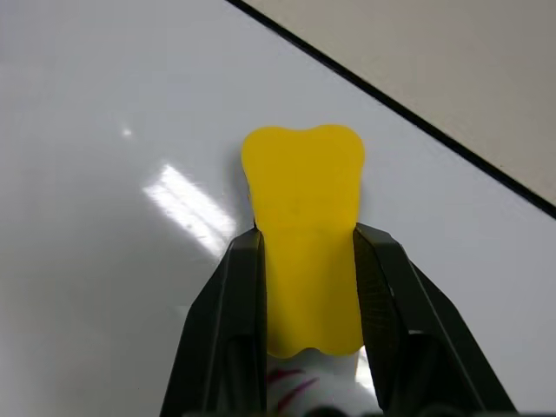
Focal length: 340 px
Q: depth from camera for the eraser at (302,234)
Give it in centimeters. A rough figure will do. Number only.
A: 9
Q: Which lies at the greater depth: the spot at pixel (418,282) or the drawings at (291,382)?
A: drawings at (291,382)
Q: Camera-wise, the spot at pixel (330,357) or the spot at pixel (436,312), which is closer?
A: spot at pixel (436,312)
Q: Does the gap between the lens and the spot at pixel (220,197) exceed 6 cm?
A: yes
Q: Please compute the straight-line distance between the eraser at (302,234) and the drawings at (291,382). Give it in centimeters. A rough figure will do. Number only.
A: 4
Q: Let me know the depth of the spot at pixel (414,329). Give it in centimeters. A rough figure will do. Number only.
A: 6
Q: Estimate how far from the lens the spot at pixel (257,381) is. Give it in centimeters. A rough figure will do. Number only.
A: 7
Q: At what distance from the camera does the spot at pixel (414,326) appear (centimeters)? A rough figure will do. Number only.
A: 6
